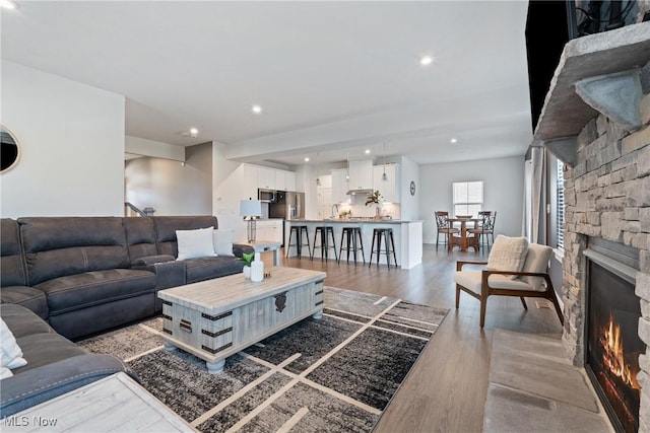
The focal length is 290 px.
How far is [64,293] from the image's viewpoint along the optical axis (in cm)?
231

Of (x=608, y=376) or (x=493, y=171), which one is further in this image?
(x=493, y=171)

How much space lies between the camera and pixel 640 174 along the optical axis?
0.97 meters

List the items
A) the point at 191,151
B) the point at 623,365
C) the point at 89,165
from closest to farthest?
the point at 623,365 → the point at 89,165 → the point at 191,151

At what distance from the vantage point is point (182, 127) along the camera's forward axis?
518 cm

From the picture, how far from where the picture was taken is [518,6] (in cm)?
213

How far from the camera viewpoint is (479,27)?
239 cm

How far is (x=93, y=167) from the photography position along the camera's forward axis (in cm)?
363

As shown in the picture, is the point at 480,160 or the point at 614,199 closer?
the point at 614,199

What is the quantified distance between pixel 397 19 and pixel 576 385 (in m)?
2.70

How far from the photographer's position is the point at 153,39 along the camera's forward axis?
258 centimetres

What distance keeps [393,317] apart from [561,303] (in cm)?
200

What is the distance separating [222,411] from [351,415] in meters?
0.70

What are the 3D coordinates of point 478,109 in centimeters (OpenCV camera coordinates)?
(196, -137, 367)

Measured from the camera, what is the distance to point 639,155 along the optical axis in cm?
98

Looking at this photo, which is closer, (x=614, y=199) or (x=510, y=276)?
(x=614, y=199)

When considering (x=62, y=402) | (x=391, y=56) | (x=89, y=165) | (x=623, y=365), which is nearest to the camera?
(x=62, y=402)

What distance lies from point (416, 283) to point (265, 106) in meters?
3.46

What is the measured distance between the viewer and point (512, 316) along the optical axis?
2947mm

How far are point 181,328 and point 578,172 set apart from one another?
2.84 meters

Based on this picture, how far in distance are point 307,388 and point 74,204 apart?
3585mm

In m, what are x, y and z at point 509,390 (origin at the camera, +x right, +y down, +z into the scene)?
(0.99, 0.94, 1.55)

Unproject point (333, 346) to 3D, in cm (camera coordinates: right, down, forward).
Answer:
(7, 104, 231)
